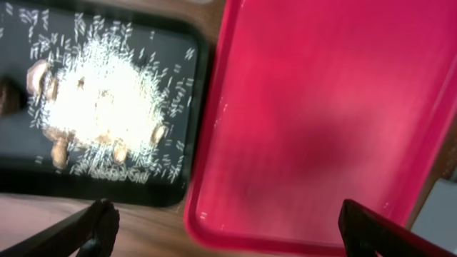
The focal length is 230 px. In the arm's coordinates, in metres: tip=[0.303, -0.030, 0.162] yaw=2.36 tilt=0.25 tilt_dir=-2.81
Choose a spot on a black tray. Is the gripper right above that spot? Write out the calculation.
Black tray: at (27, 178)
Going straight down, the gripper lands at: (211, 124)
Gap right in the picture: about -0.195 m
Gap up in the picture: about -0.054 m
Picture right, in the arm's axes = (cos(yaw), sin(yaw)) = (cos(2.36), sin(2.36)) = (-0.710, 0.704)
Picture up, in the arm's axes = (-sin(yaw), cos(yaw)) = (-0.704, -0.710)
Move = gap right * picture right + gap up * picture up = -0.195 * (-0.710, 0.704) + (-0.054) * (-0.704, -0.710) = (0.176, -0.099) m
Target = tip + move = (0.303, -0.030) + (0.176, -0.099) = (0.479, -0.129) m
Length of the move = sqrt(0.176^2 + (-0.099)^2) = 0.202 m
Lined up (within 0.02 m)? 0.202 >= 0.02, so no
